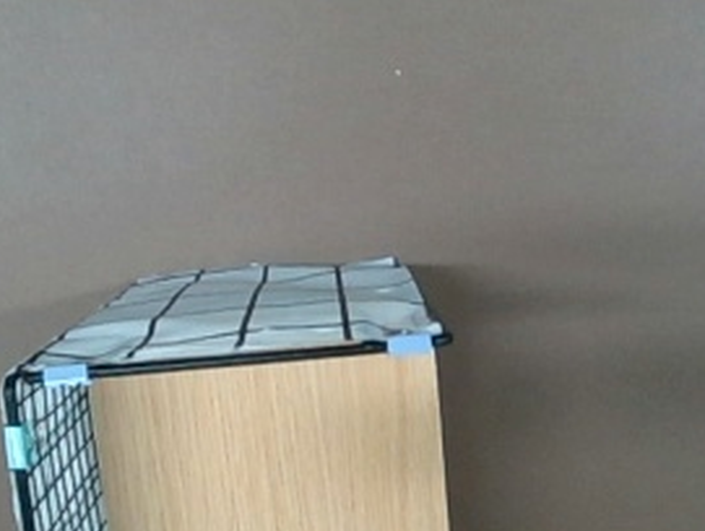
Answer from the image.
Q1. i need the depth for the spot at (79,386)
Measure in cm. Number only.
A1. 38.9

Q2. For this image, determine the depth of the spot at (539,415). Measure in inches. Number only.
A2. 23.2

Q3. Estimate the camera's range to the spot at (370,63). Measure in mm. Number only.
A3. 568

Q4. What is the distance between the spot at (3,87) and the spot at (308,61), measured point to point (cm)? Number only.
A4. 16.9

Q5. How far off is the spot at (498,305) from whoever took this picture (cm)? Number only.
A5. 58.1

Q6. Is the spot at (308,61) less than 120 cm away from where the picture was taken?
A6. Yes.

